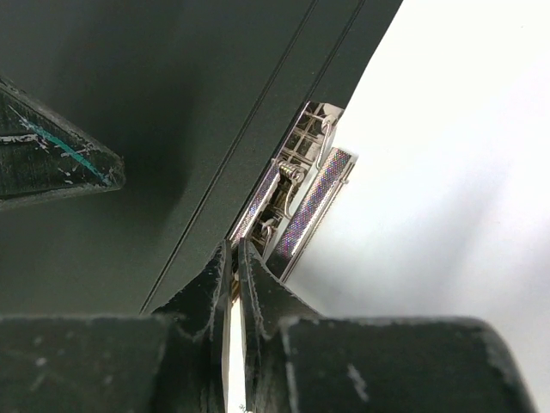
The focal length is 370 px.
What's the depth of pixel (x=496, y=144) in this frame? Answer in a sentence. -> The z-distance from the camera to pixel (x=496, y=144) is 13.5 cm.
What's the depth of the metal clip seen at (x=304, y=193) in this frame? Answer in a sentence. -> The z-distance from the camera to the metal clip seen at (x=304, y=193) is 15.2 cm.
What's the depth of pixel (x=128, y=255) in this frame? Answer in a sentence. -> The z-distance from the camera to pixel (x=128, y=255) is 18.2 cm.
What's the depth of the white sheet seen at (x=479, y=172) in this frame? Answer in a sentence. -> The z-distance from the camera to the white sheet seen at (x=479, y=172) is 13.5 cm.
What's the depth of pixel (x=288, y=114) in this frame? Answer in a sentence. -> The z-distance from the camera to pixel (x=288, y=114) is 16.3 cm.
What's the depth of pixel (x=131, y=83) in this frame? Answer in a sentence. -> The z-distance from the camera to pixel (x=131, y=83) is 19.5 cm.
